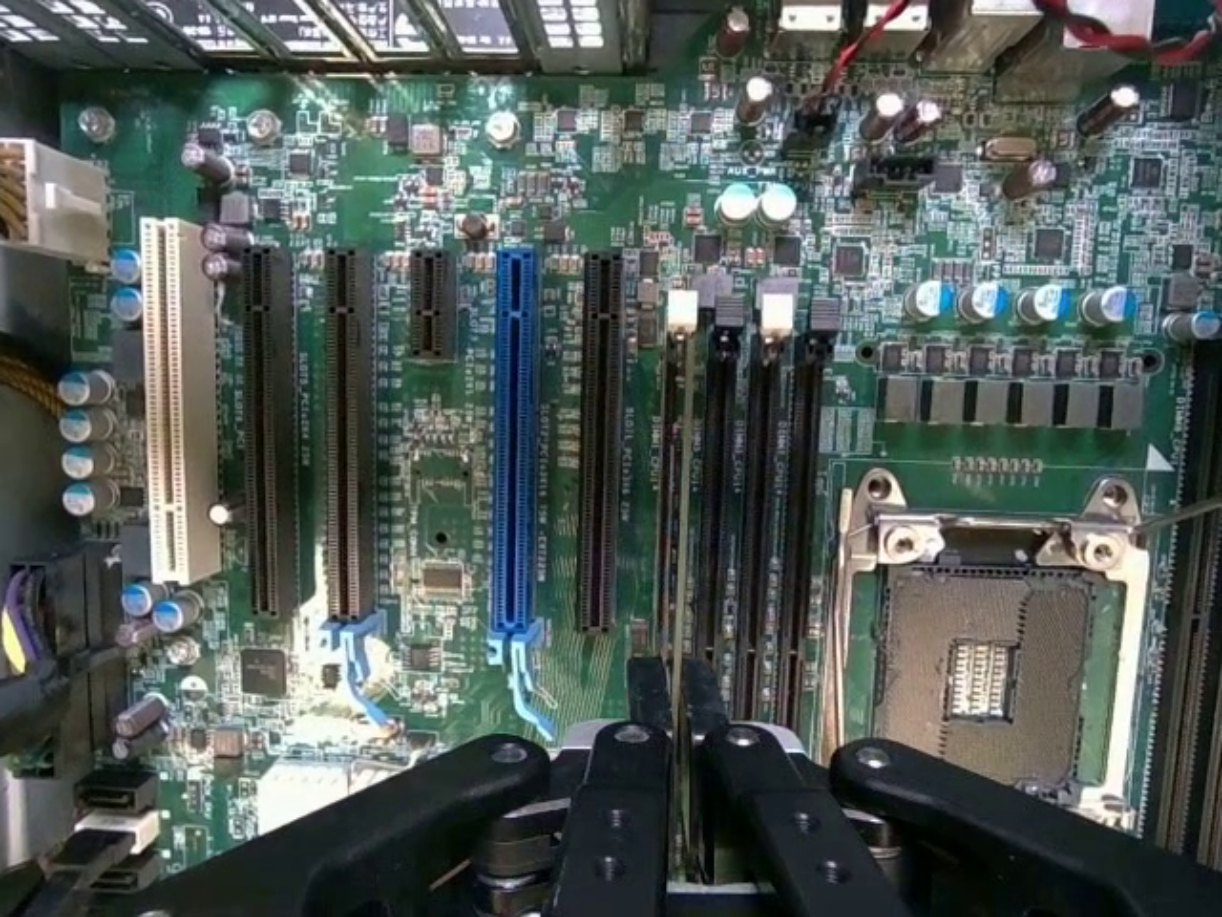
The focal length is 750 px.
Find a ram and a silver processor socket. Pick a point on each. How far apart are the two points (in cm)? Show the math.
Ram: at (673, 497), depth ≈ 18.2 cm
Silver processor socket: at (984, 660), depth ≈ 18.3 cm
Offset in the image plane ≈ 8.6 cm
Depth offset = 18.3 - 18.2 = 0.1 cm
Total distance = √(offset in the image plane² + depth offset²) = √(8.6² + 0.1²) = 8.6 cm
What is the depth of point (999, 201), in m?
0.172
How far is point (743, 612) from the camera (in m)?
0.183
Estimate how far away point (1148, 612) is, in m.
0.181
